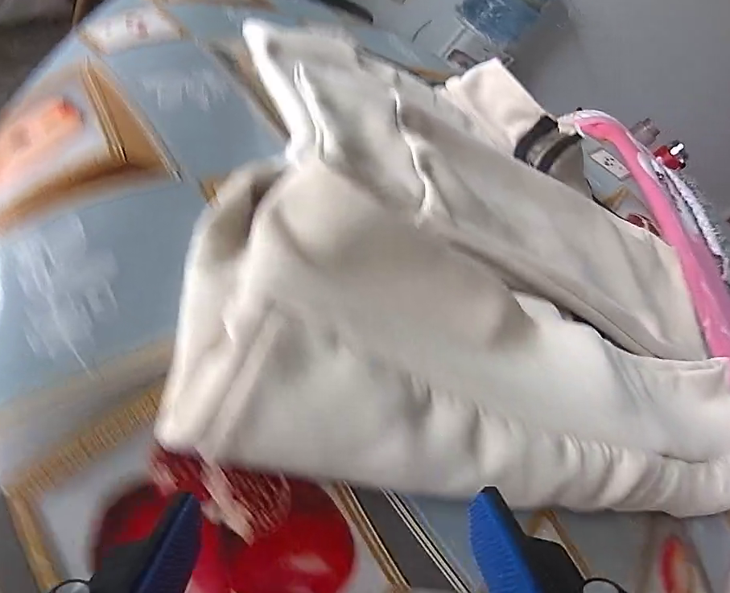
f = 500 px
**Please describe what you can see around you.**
A crumpled cream garment lies across a surface with a blue, tan and red printed covering. Something pink with a pale edge is on the right, and there are small items and a grey wall behind. The two blue-and-black fingers of my gripper show at the bottom.

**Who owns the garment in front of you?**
I can't tell from the photo.

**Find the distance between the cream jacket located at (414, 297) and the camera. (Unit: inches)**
~8.0 in

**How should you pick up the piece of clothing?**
Pinch a fold gently and lift slowly.

